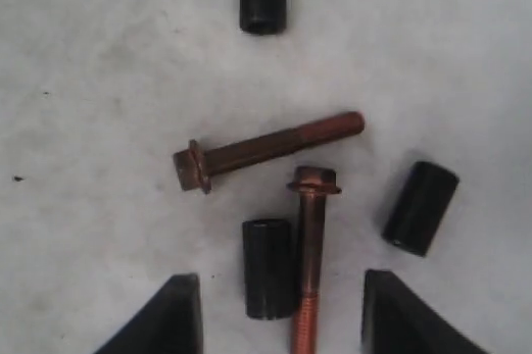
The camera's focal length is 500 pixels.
Find the depth of the black sleeve. No need to be exact. Write numbers in words. Nineteen centimetres
longest dimension the black sleeve
No need to be exact. Write numbers in words. Four centimetres
